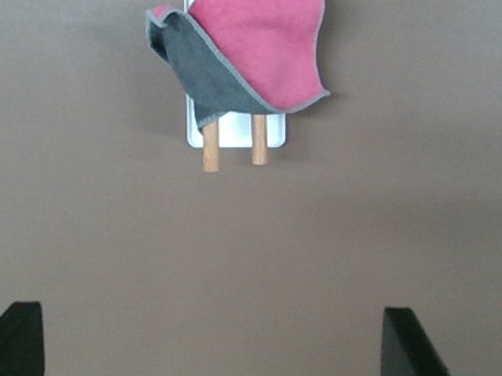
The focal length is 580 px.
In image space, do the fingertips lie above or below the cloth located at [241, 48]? below
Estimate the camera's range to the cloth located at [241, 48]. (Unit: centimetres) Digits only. 49.9
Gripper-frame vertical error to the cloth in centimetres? up by 9.5
